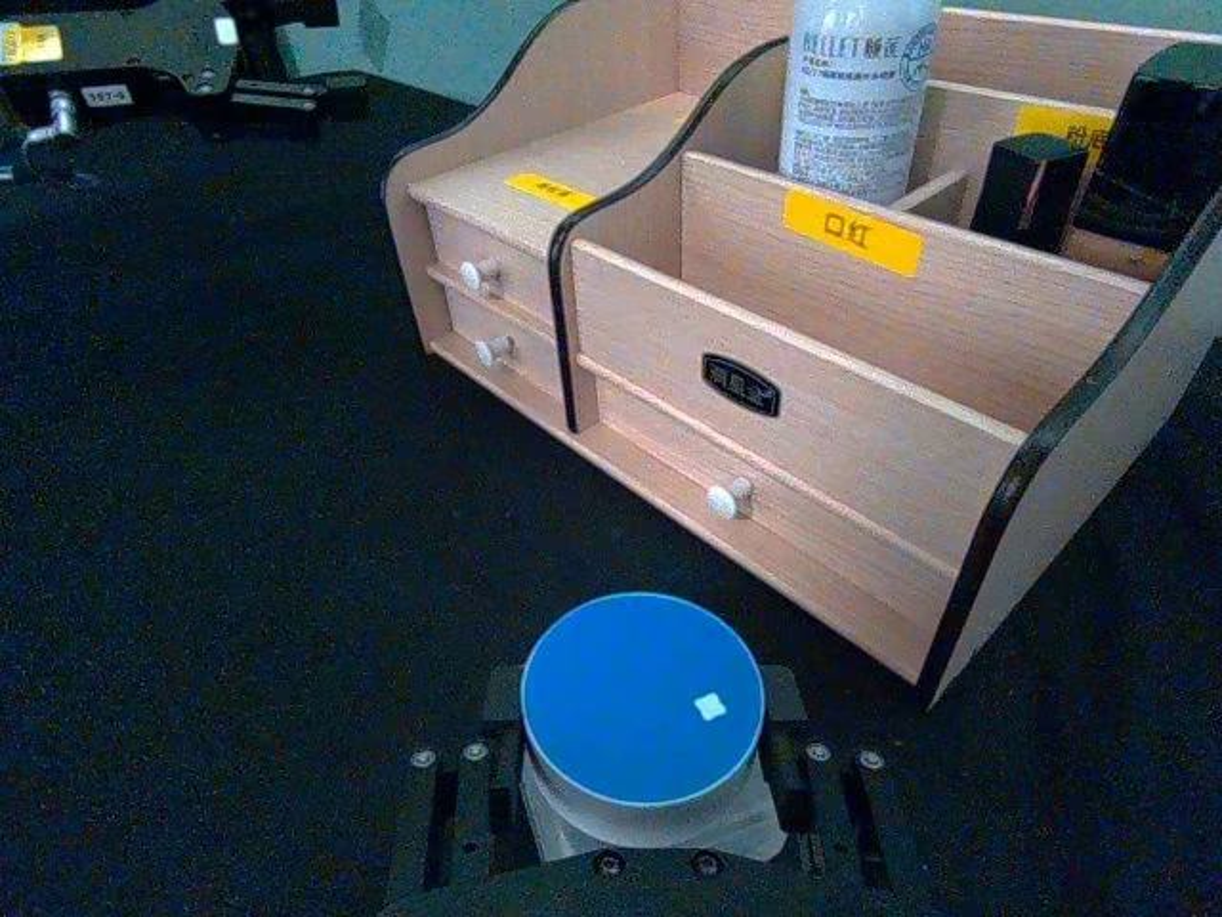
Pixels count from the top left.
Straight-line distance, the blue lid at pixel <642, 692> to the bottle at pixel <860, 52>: 19.4cm.
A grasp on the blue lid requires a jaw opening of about 4.5cm.
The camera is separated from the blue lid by 14.2cm.
